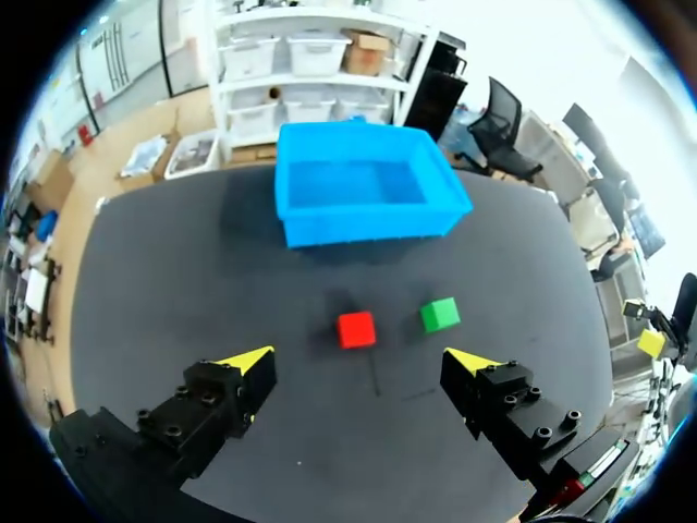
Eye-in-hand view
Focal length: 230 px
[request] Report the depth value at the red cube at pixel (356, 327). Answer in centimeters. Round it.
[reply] It's 21 cm away.
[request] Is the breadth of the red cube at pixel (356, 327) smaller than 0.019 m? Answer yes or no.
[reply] no
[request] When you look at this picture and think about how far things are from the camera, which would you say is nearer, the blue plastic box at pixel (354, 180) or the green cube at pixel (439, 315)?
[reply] The green cube, I think.
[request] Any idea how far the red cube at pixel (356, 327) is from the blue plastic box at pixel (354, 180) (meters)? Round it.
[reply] 0.22 m or so.
